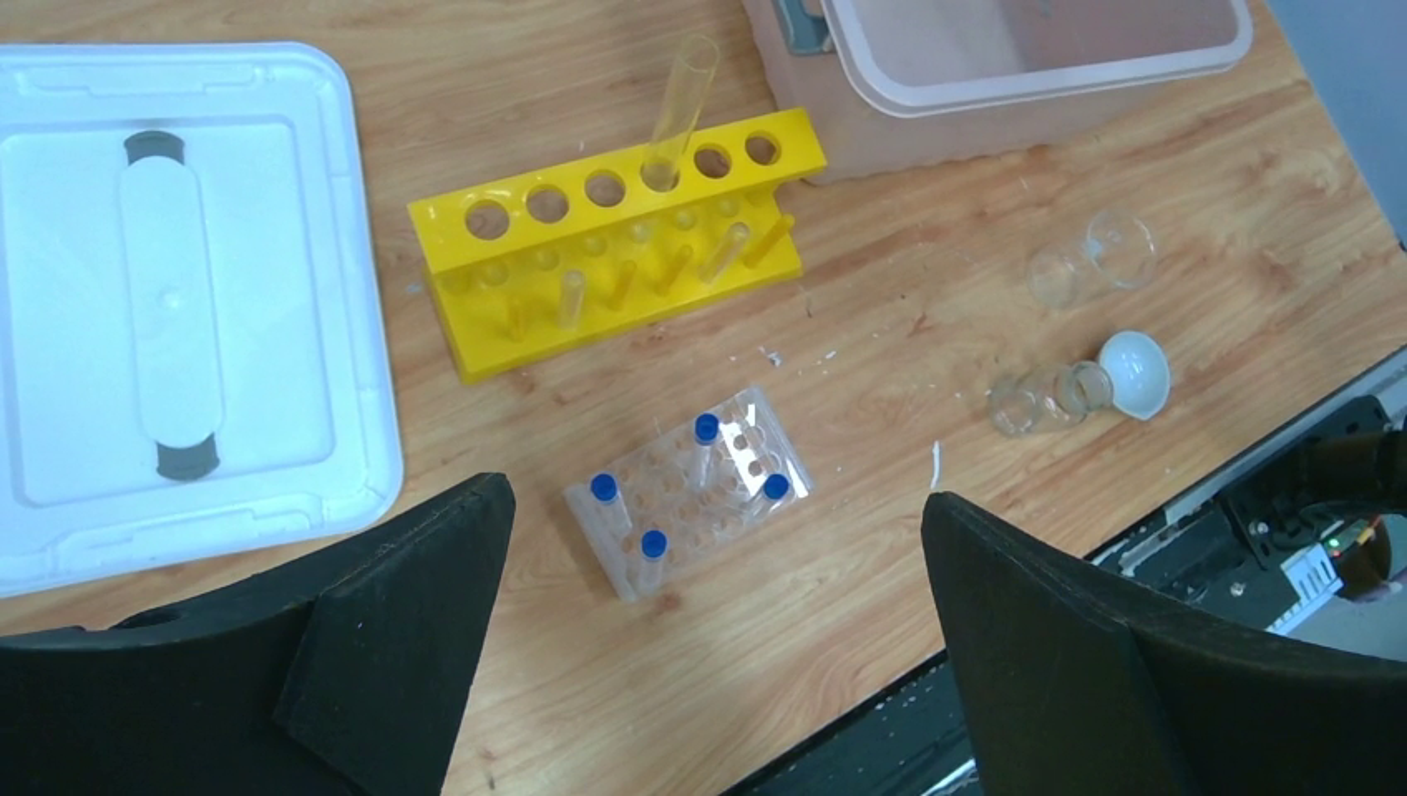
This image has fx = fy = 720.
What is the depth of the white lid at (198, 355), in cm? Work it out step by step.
Physical size ~ 29.8 cm
Opposite edges: (195, 44), (201, 557)
Apparent size = sqrt((201 - 195)**2 + (557 - 44)**2) = 513 px
Depth = focal length * physical size / apparent size = 720 * 29.8 / 513 = 41.8 cm
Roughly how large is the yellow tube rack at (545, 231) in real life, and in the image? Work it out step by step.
Physical size ~ 22.9 cm
Opposite edges: (432, 294), (776, 207)
Apparent size = sqrt((776 - 432)**2 + (294 - 207)**2) = 355 px
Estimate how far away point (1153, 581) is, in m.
0.53
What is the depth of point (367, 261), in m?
0.42
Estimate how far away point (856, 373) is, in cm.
49.9
